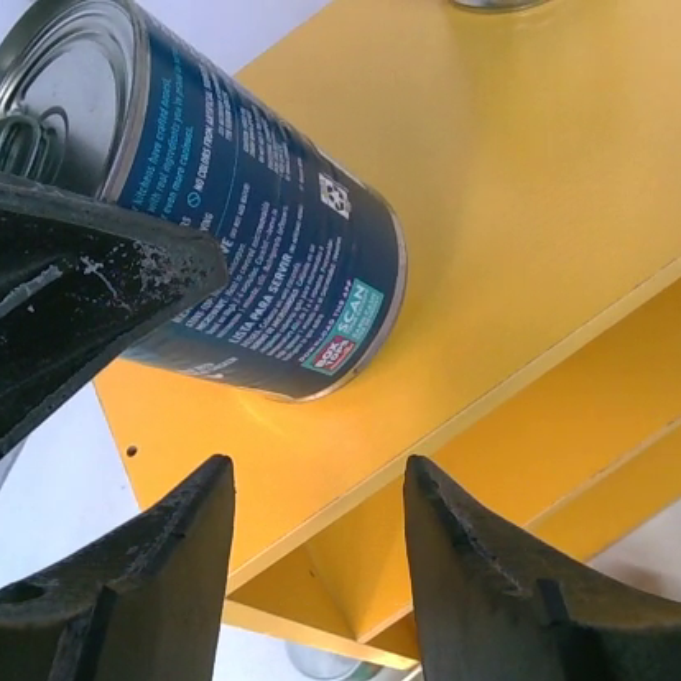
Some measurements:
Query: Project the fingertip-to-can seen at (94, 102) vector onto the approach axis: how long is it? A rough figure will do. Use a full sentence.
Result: Along the gripper's pointing direction, the can seen at (94, 102) lies ahead of the fingertips by 5 cm.
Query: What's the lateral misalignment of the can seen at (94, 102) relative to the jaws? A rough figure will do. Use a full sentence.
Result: Centering the tool tip on the can seen at (94, 102) calls for a sideways translation of 5 cm left.
